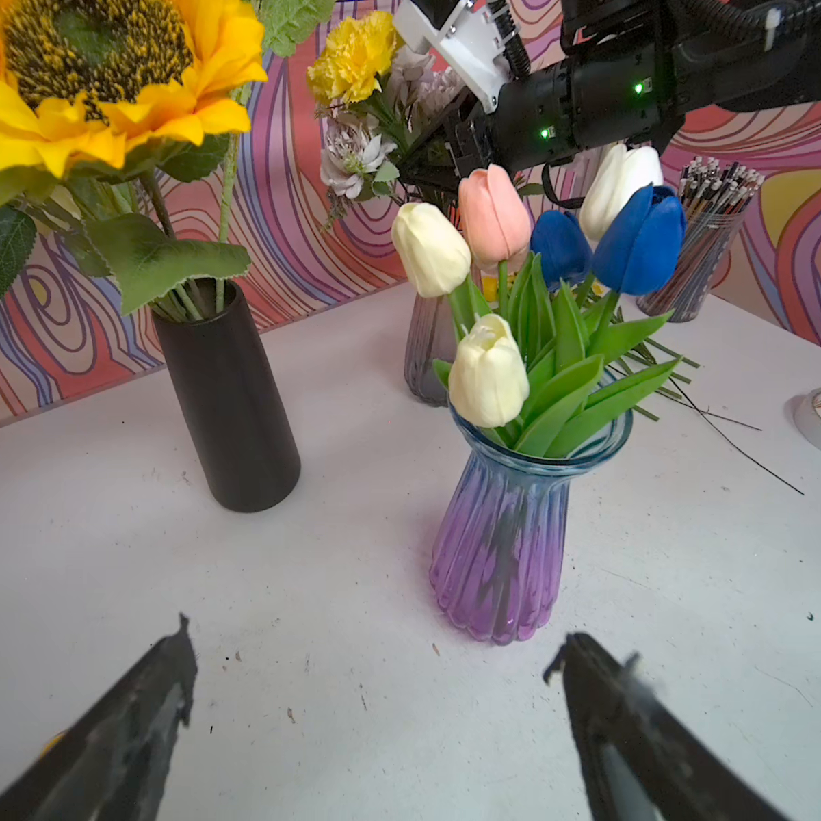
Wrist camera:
### On a mirror-reversed display of this view, which side of the purple vase at (499, 549) would the black vase at (220, 371) show up on, right or left?
right

### If the photo is cropped starting at the lower edge, would the purple vase at (499, 549) be removed before the black vase at (220, 371)?
yes

